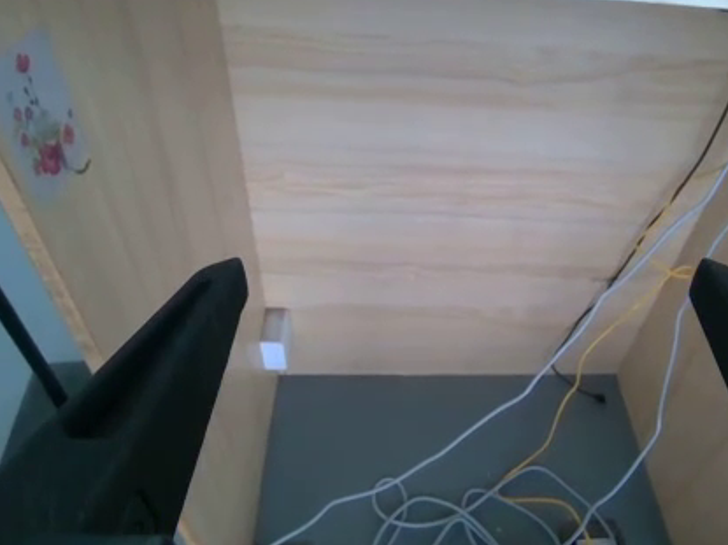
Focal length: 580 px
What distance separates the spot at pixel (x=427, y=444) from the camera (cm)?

That's 111.0 cm.

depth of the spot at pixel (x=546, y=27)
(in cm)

About 74.2 cm from the camera.

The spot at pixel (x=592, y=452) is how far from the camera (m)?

The depth is 1.096 m.

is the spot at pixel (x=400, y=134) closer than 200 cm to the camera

yes

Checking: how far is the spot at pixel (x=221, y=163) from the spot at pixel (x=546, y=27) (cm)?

Just about 43.5 cm.

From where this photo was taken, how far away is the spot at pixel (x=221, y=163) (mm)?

Somewhere near 755 mm.

